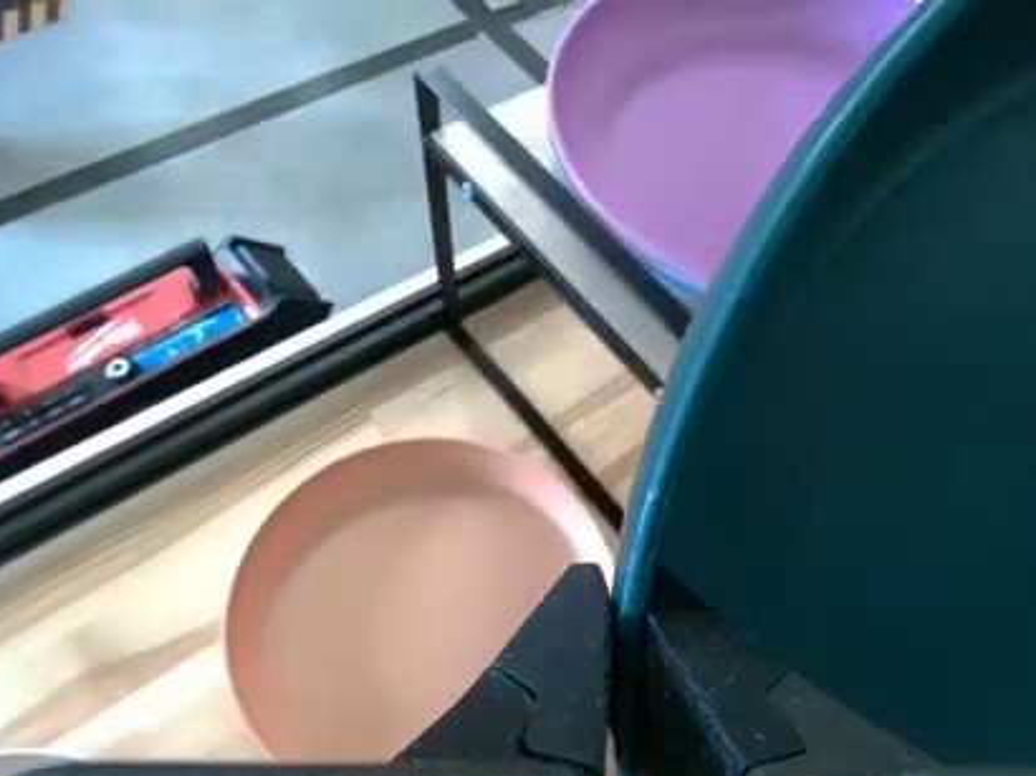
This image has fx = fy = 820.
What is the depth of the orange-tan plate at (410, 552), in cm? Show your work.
True span ≈ 18.3 cm
Edge pixels: (243, 709), (532, 463)
Span in the image = √((532 − 243)² + (709 − 463)²) = 380 px
Distance = focal length × true span / span in the image = 820 × 18.3 / 380 = 39.5 cm
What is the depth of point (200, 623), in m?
0.39
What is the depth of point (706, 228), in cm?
30.4
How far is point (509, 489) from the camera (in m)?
0.44
